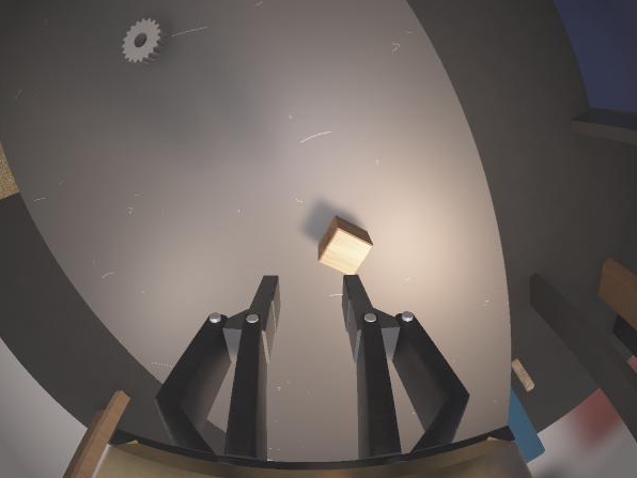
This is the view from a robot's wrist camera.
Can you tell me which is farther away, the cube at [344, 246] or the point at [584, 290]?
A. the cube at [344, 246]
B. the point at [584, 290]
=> B
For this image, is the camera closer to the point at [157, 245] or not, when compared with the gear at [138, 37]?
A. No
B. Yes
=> A
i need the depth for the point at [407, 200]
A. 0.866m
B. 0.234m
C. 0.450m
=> B
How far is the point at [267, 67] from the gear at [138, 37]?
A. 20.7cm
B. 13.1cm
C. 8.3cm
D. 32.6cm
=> B
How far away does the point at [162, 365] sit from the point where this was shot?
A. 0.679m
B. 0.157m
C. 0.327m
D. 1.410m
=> C
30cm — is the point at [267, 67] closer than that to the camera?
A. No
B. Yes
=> B
